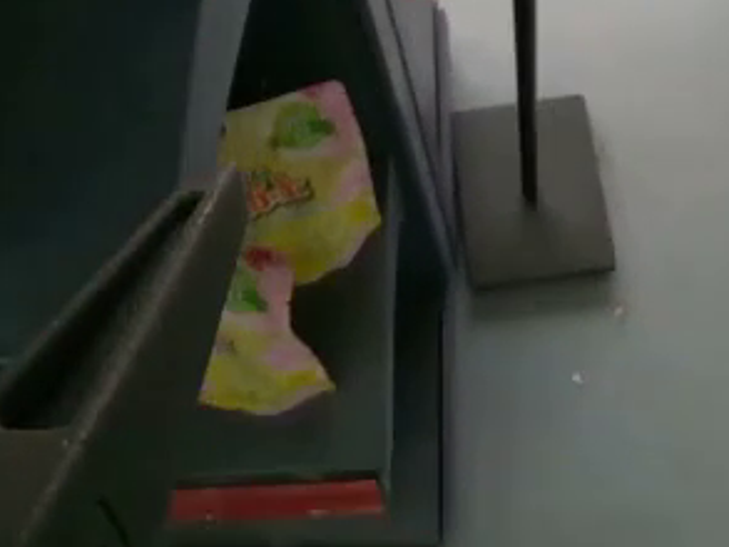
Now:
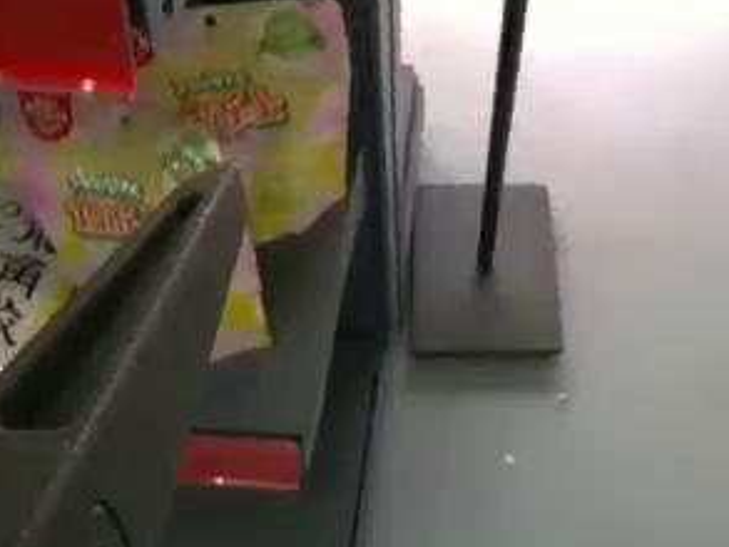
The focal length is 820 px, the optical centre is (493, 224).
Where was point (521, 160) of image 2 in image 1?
[553, 65]
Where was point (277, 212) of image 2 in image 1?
[319, 260]
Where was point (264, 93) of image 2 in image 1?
[286, 177]
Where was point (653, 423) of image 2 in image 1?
[709, 325]
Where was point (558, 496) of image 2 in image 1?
[625, 404]
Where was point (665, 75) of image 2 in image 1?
out of view
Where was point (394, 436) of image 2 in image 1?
[465, 367]
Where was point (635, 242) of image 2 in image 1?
[678, 141]
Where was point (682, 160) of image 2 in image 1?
[720, 43]
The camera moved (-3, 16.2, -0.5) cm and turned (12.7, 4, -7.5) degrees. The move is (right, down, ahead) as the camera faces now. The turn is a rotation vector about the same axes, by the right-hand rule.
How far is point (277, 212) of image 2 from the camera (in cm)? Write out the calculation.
Match in image 1: (319, 260)
Lens distortion: small
With the camera's turn undone = (319, 260) rotated by (-12.7, -4, 7.5) degrees = (236, 420)
Shift in y = 420 − 212 = 208 px
Pixels from centre = 420 − 224 = 196 px
Depth = (focal length × move down − pixels from centre × move ahead) / shift = (820 × 16.2 − 196 × (-0.5)) / 208 = (13284 − (-98)) / 208 = 13382 / 208 = 64.3 cm
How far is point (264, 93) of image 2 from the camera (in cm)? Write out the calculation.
Match in image 1: (286, 177)
Lens distortion: small
With the camera's turn undone = (286, 177) rotated by (-12.7, -4, 7.5) degrees = (218, 329)
Shift in y = 329 − 93 = 236 px
Pixels from centre = 329 − 224 = 105 px
Depth = (focal length × move down − pixels from centre × move ahead) / shift = (820 × 16.2 − 105 × (-0.5)) / 236 = (13284 − (-52.5)) / 236 = 13336.5 / 236 = 56.5 cm
